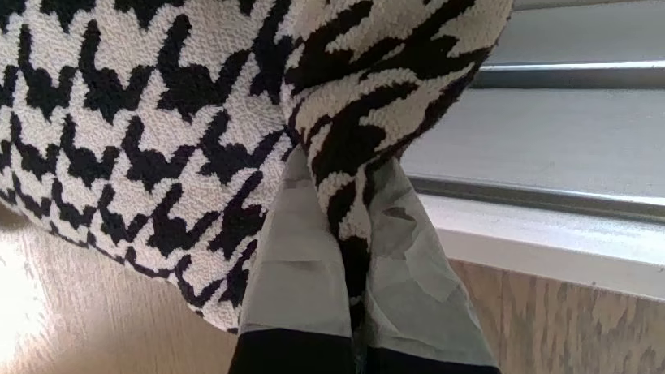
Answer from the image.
- depth reading for the door tracks at (645, 74): 8.7 in
- distance from camera to point (430, 177): 11.1 in
- point (430, 177) ↔ the door tracks at (645, 74) distance: 4.1 in
- distance from camera to point (159, 10): 5.5 in
- viewer distance to point (645, 79): 8.7 in
- Euclidean point (152, 58)–point (645, 79): 7.6 in
